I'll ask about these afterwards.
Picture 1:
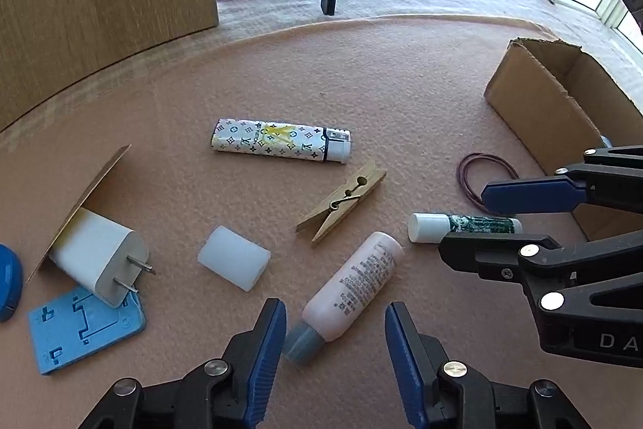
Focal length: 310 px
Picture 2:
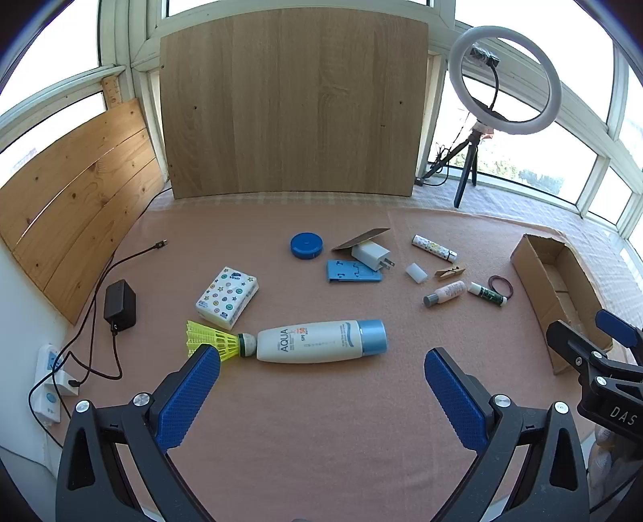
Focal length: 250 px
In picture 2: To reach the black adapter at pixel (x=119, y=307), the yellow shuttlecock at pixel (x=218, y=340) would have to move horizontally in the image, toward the left.
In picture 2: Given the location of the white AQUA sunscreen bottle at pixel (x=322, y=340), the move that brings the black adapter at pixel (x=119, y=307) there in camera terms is 28.0 cm right, 2.4 cm down and 0.1 cm forward.
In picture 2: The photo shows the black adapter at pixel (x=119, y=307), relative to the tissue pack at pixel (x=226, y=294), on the left.
